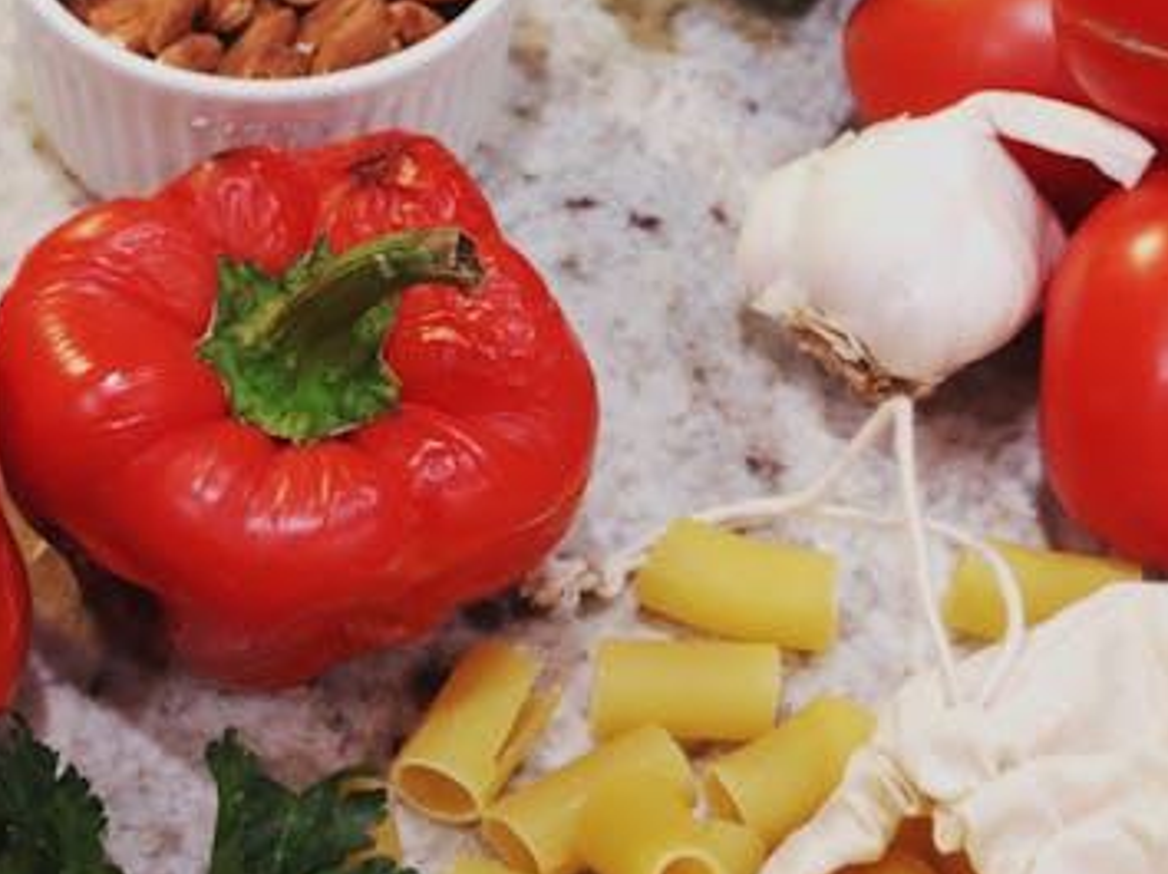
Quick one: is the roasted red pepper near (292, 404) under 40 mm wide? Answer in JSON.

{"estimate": false}

